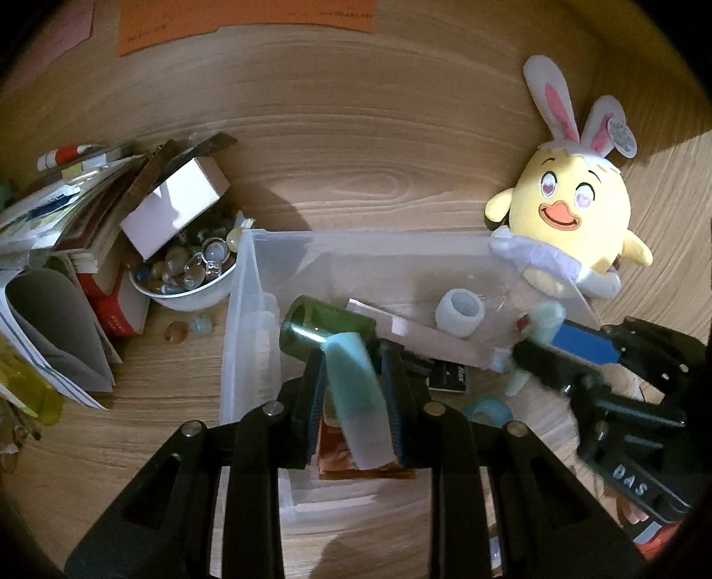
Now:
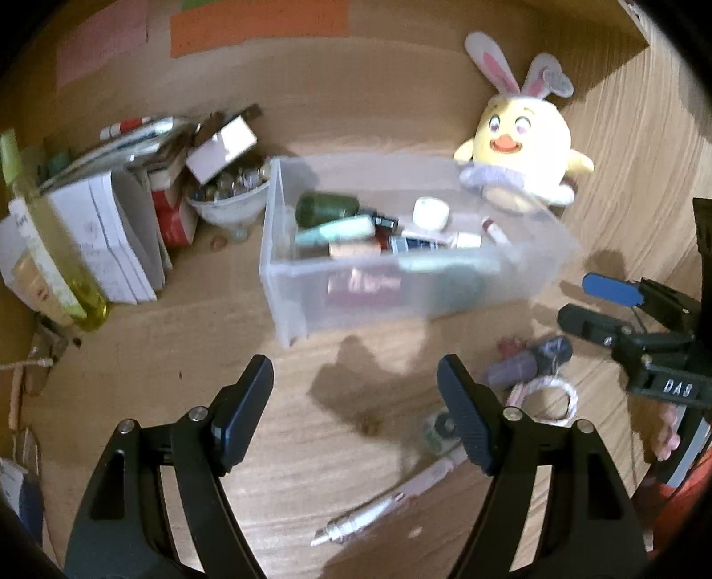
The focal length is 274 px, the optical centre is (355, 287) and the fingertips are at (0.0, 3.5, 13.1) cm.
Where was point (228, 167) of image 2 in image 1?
[182, 231]
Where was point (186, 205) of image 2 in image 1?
[129, 285]
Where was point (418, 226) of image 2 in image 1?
[440, 331]
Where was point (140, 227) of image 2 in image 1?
[68, 328]
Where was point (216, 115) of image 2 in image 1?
[165, 150]
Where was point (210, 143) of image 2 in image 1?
[153, 202]
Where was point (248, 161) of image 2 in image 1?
[212, 220]
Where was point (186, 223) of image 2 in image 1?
[131, 310]
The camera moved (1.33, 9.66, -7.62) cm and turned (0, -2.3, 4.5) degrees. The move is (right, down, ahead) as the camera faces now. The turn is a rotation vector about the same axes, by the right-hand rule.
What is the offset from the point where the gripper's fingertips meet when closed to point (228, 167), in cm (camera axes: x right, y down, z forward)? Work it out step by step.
In image 1: (182, 231)
Lens distortion: too large to triangulate
Depth by eye ≈ 24.7 cm
Right of the camera ≈ -13.4 cm
Down from the camera ≈ -12.8 cm
From the fingertips = (right, down, depth) - fingertips = (-13.4, -12.8, 24.7) - (0.0, 3.5, 13.1) = (-13.4, -16.3, 11.6) cm
If I closed now, would that point be between the fingertips? no
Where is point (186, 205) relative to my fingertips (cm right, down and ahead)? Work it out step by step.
In image 1: (129, 285)
Lens distortion: too large to triangulate
Depth by eye ≈ 24.1 cm
Right of the camera ≈ -18.0 cm
Down from the camera ≈ -8.8 cm
From the fingertips = (right, down, depth) - fingertips = (-18.0, -8.8, 24.1) - (0.0, 3.5, 13.1) = (-18.0, -12.3, 11.0) cm
If I closed now, would that point be between the fingertips? no
